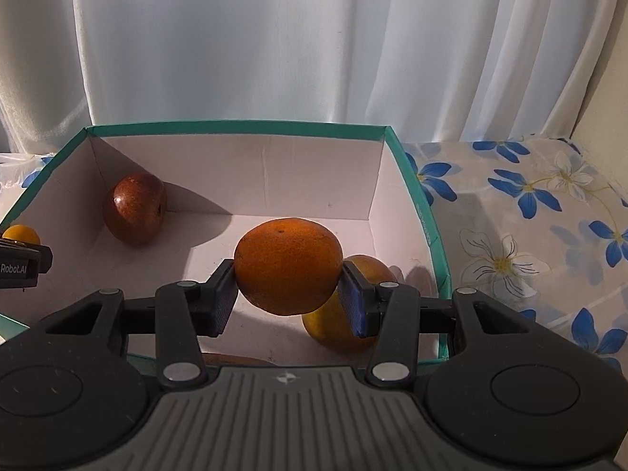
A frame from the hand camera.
Edge to edge, the small orange fruit at (288, 262) spans 1.5 in.
From the viewpoint of this photo, the small orange fruit at (288, 262) is 4.7 in away.
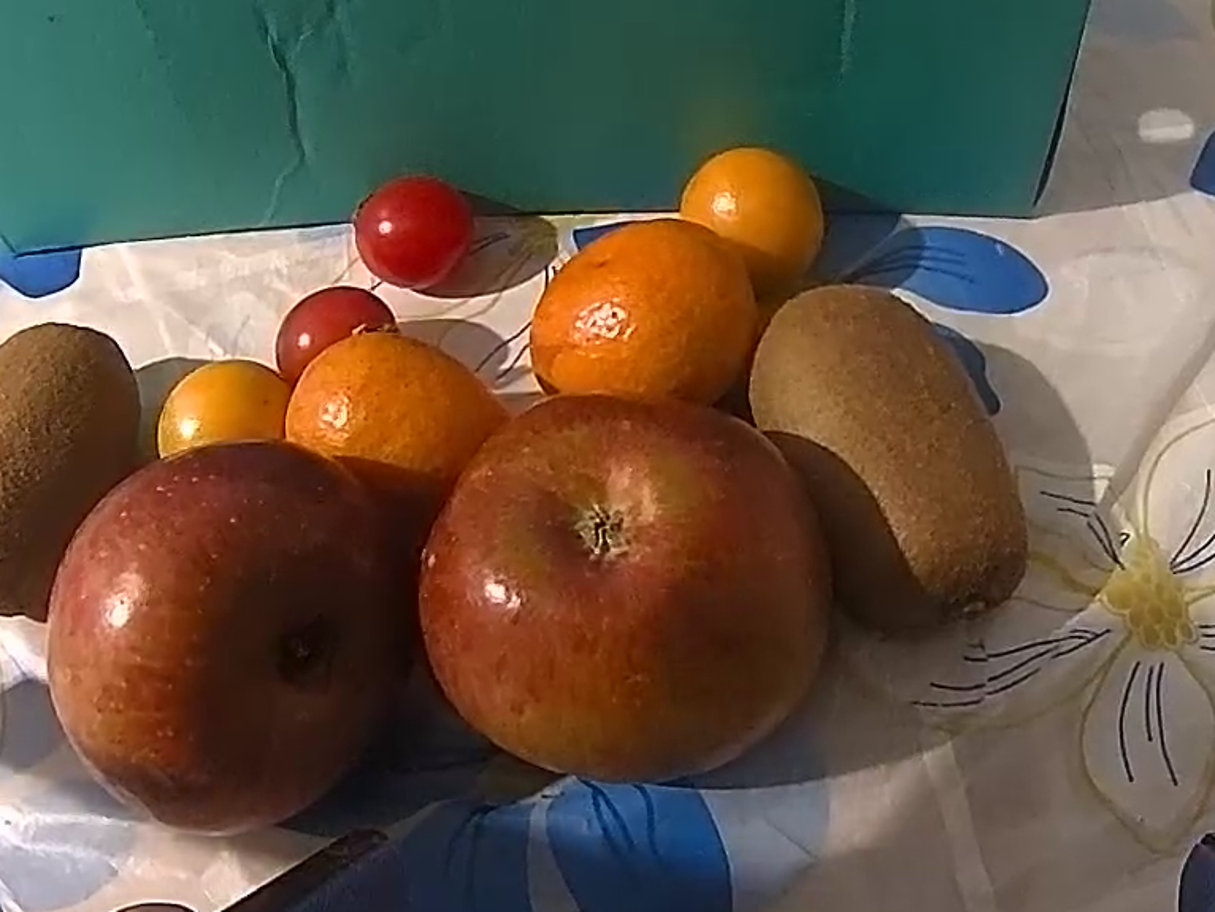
Edge to edge, the dark red apple at (628, 559) spans 2.5 in.
From the viewpoint of this photo, the kiwi at (857, 387) is 8.4 in away.
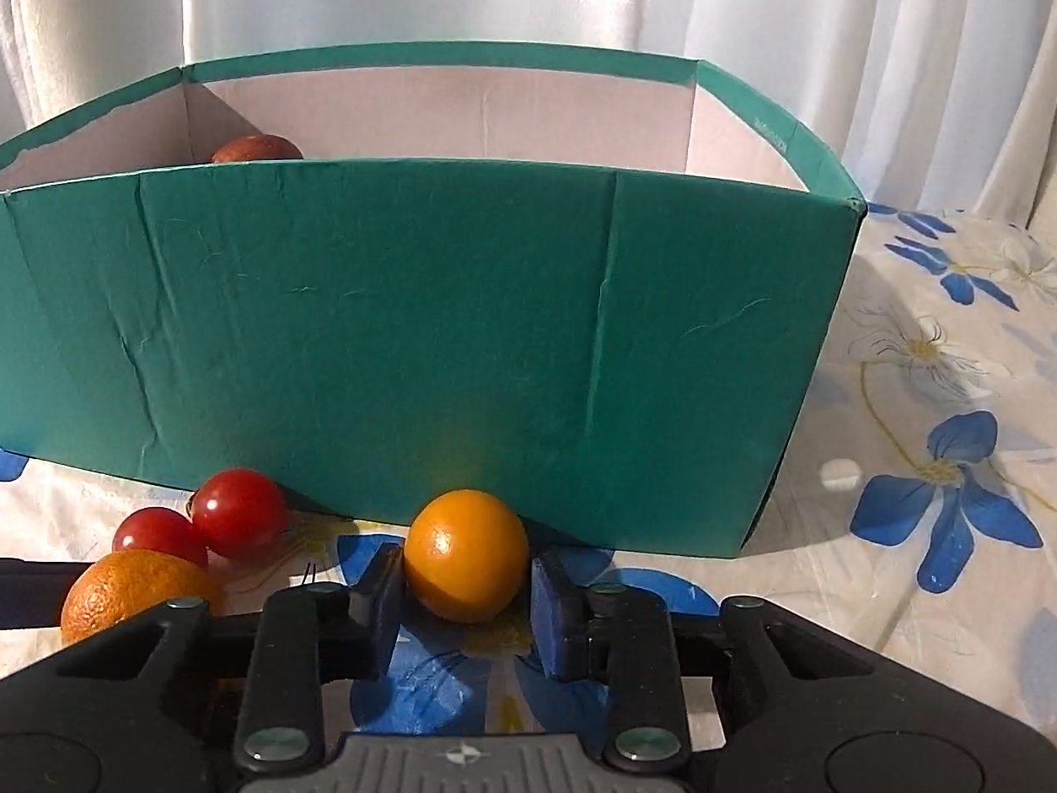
Edge to edge, the small orange at (465, 550) spans 1.2 in.
From the viewpoint of this photo, the small orange at (465, 550) is 5.6 in away.
